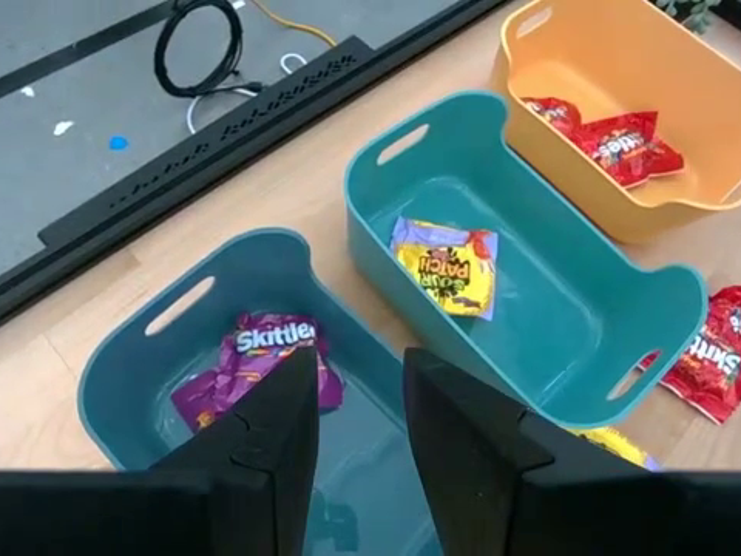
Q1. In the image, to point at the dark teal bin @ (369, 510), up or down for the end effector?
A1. down

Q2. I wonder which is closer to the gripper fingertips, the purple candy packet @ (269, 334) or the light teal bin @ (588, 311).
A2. the purple candy packet

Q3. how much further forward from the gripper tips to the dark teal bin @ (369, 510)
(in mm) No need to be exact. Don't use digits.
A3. one hundred thirty-three millimetres

